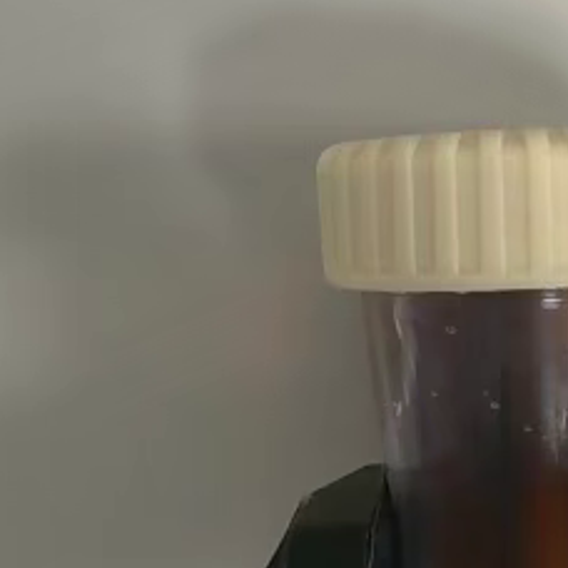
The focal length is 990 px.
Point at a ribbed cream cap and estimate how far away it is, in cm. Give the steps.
Pixel: (497, 210)
Endpoints: (508, 130), (508, 287)
Span in pixels = 287 - 130 = 157 px
Actual span ~ 1.2 cm
Distance from the camera = focal length * actual span / span in pixels = 990 * 1.2 / 157 = 7.6 cm
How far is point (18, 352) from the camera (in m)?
0.105
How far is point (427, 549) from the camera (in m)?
0.085
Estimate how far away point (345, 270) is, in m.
0.083
